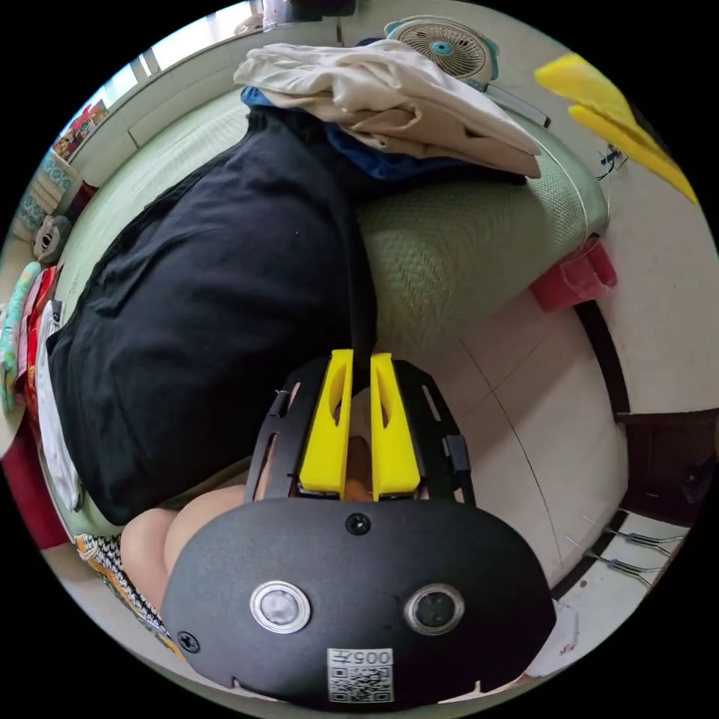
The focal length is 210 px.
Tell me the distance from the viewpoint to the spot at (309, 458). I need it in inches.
2.7 in
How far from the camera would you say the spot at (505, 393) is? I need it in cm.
58.4 cm
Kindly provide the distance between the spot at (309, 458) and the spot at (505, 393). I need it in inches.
27.8 in
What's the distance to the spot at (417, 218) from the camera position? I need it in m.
0.136 m
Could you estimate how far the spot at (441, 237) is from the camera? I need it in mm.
141 mm
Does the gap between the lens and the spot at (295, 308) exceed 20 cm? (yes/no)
no
